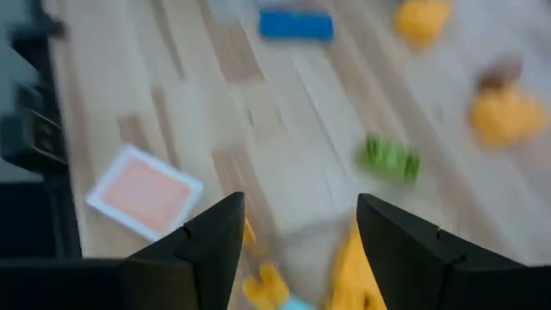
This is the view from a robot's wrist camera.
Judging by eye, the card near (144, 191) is 26.9 centimetres from the camera.
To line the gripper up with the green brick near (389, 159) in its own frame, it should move 11.1 centimetres right and 5.2 centimetres down.
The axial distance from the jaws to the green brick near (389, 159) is 18.0 centimetres.
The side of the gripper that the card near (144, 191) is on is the left.
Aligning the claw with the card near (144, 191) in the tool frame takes 13.7 centimetres left and 7.1 centimetres down.
